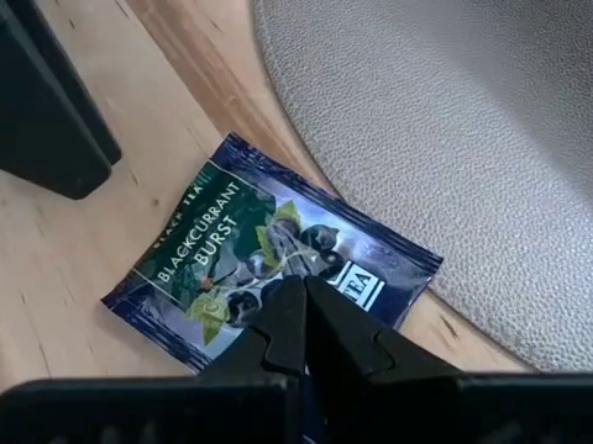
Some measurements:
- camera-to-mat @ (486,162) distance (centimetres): 13
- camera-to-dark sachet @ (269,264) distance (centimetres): 12
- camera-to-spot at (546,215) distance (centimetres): 13
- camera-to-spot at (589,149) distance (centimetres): 14
